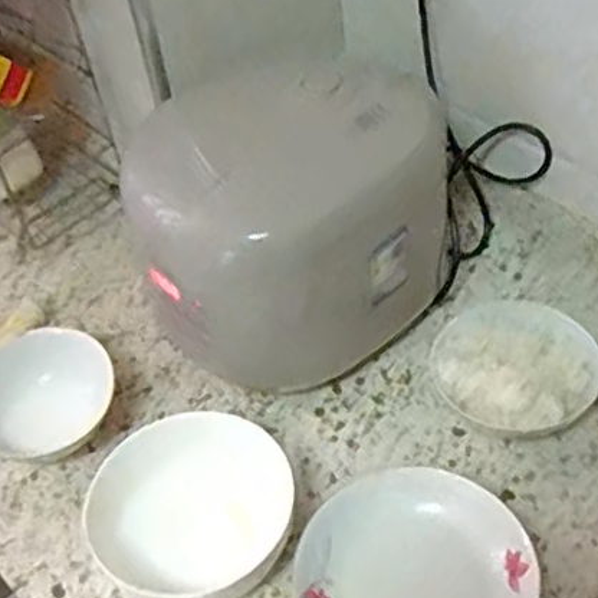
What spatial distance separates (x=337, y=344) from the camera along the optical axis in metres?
0.74

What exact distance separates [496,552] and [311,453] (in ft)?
0.59

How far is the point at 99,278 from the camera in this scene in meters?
0.90

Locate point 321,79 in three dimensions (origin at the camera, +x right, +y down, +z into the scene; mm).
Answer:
(19, -183, 717)

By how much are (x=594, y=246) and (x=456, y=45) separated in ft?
0.77

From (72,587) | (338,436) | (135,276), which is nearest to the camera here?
(72,587)

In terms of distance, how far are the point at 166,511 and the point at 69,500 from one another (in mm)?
99

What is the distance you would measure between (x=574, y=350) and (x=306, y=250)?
239 mm

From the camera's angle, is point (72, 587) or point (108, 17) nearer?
point (72, 587)

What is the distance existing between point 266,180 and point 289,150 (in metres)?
0.03

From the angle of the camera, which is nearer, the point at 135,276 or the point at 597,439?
the point at 597,439

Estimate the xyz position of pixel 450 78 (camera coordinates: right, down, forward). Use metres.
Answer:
(0.148, -0.216, 0.841)

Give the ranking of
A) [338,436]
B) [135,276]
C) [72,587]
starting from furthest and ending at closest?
[135,276] → [338,436] → [72,587]

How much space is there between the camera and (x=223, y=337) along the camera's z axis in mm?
740

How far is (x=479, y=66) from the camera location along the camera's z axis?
31.88 inches

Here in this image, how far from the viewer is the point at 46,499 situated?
2.377 feet

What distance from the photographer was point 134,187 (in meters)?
0.79

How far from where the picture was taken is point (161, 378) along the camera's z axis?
2.623ft

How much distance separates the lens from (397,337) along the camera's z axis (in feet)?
2.59

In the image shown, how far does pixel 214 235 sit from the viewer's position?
2.273 feet

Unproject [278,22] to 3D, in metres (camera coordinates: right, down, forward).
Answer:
(-0.021, -0.283, 0.882)

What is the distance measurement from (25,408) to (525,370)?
0.43 m
